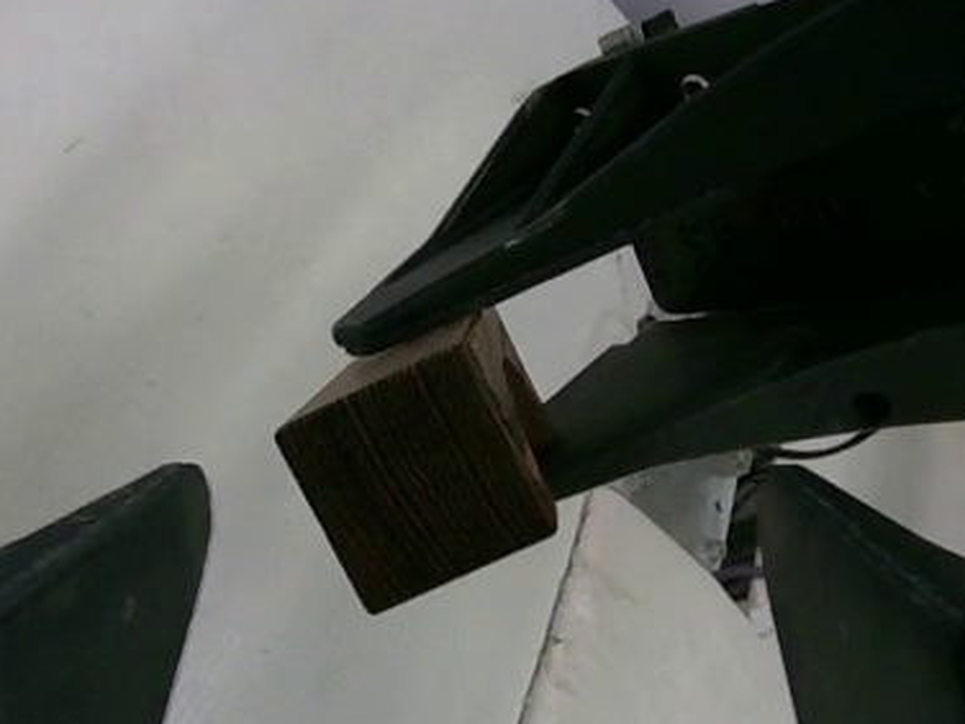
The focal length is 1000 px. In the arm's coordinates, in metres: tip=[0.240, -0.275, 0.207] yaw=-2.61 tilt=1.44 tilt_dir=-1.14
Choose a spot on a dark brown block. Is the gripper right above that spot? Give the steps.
Dark brown block: pixel (411, 453)
Where the gripper would land: (414, 563)
Offset right in the image ~ -0.008 m
Offset up in the image ~ 0.014 m
Image right, in the arm's axes = (cos(yaw), sin(yaw)) = (cos(-2.61), sin(-2.61)) = (-0.862, -0.507)
Image up, in the arm's axes = (-sin(yaw), cos(yaw)) = (0.507, -0.862)
Move = offset right * image right + offset up * image up = -0.008 * (-0.862, -0.507) + 0.014 * (0.507, -0.862) = (0.014, -0.008) m
Goal = tip + move = (0.240, -0.275) + (0.014, -0.008) = (0.254, -0.283) m
Distance to move = sqrt(0.014**2 + (-0.008)**2) = 0.016 m
Lined up (within 0.02 m)? 0.016 < 0.02, so yes
